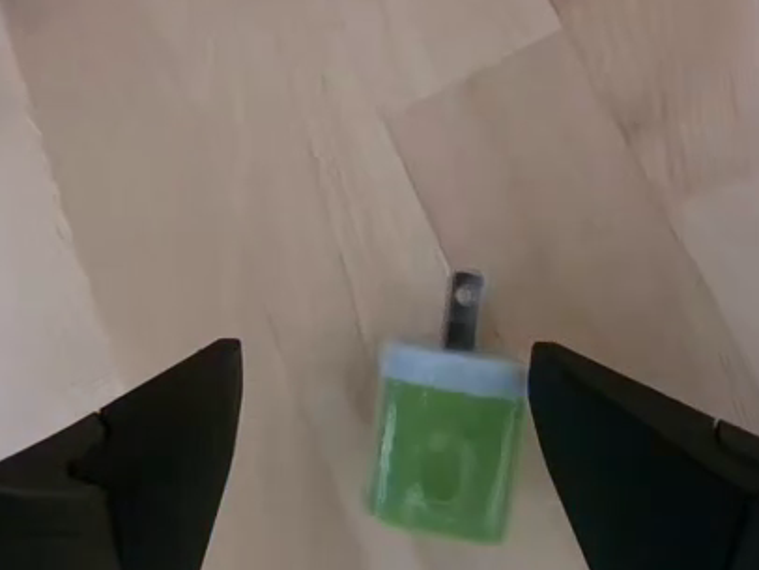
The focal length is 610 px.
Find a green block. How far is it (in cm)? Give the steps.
Location: (453, 393)
Opposite edges: (434, 532), (456, 354)
Size in pixels = √((456 − 434)² + (532 − 354)²) = 179 px
Physical size ≈ 3.8 cm
Distance from the camera = focal length × physical size / size in pixels = 610 × 3.8 / 179 = 12.9 cm
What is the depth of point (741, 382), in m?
0.126
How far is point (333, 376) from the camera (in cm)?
15.3
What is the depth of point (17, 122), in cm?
19.3
